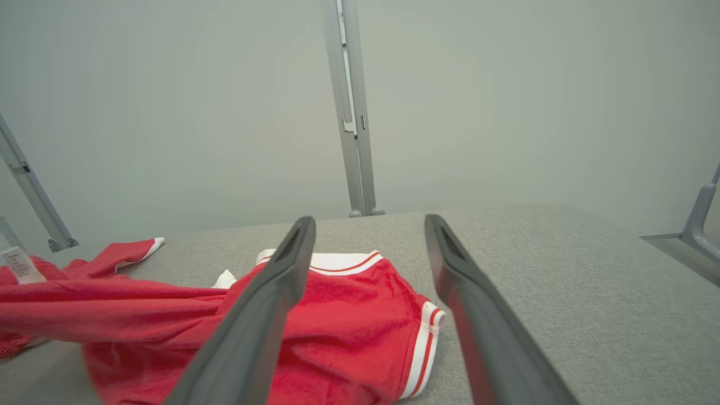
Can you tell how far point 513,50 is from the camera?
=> 636 mm
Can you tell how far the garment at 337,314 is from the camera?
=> 239 mm
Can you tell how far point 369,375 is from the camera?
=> 198 mm
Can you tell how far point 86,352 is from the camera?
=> 252 mm
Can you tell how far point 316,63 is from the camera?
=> 663 mm
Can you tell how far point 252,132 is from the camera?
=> 737 mm
